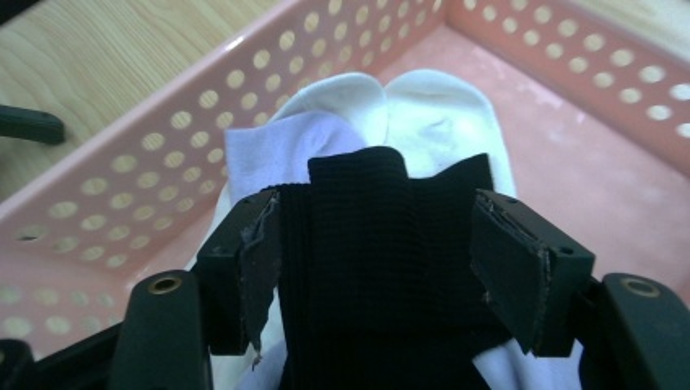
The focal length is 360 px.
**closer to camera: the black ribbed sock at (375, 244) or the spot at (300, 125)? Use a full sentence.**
Comparing how far the black ribbed sock at (375, 244) and the spot at (300, 125) are from the camera, the nearer is the black ribbed sock at (375, 244).

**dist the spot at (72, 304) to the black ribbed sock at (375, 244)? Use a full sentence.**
The black ribbed sock at (375, 244) lies at a distance from the spot at (72, 304) of about 14.1 cm.

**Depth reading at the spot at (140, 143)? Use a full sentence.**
From the viewpoint of this photo, the spot at (140, 143) is 14.8 cm away.

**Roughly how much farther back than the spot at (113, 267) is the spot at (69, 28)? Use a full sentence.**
How much farther the spot at (69, 28) is than the spot at (113, 267) from the camera: 10.9 cm.

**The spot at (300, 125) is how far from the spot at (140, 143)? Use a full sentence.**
Measured in 3D, the distance from the spot at (140, 143) to the spot at (300, 125) is 7.8 cm.

